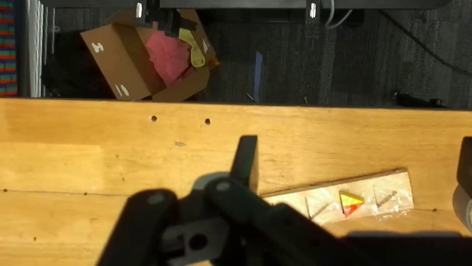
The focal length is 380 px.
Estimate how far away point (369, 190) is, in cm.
52.3
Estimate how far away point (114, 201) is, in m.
0.565
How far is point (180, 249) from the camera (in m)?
0.110
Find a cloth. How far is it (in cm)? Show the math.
Location: (168, 49)
Opposite edges: (158, 31), (182, 76)
Size in the image = √((182 − 158)² + (76 − 31)²) = 51 px
True size ≈ 18.5 cm
Distance from the camera = focal length × true size / size in the image = 380 × 18.5 / 51 = 137.8 cm
